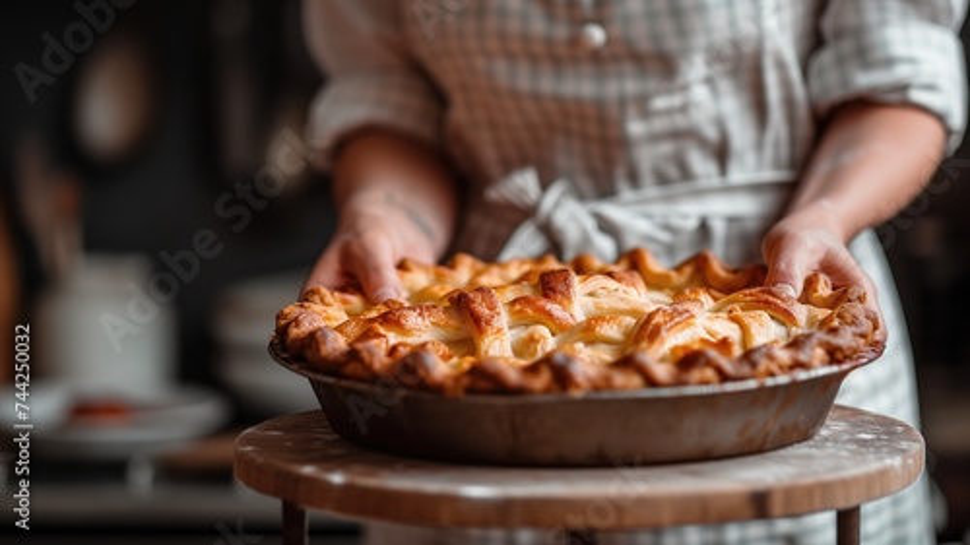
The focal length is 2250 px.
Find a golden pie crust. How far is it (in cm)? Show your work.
Pixel: (577, 324)
Endpoints: (280, 330), (879, 324)
Apparent size = √((879 - 280)² + (330 - 324)²) = 599 px
Actual size ≈ 29.9 cm
Depth = focal length × actual size / apparent size = 2250 × 29.9 / 599 = 112.3 cm
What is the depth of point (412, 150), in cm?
148.9
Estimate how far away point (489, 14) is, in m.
1.395
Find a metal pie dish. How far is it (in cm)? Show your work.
Pixel: (579, 416)
Endpoints: (328, 416), (823, 416)
Apparent size = 823 - 328 = 495 px
Actual size ≈ 22.7 cm
Depth = focal length × actual size / apparent size = 2250 × 22.7 / 495 = 103.2 cm
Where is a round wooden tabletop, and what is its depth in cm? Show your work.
Pixel: (579, 493)
Endpoints: (247, 481), (916, 476)
Apparent size = √((916 - 247)² + (481 - 476)²) = 669 px
Actual size ≈ 30.0 cm
Depth = focal length × actual size / apparent size = 2250 × 30.0 / 669 = 100.9 cm
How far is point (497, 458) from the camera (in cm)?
103.4
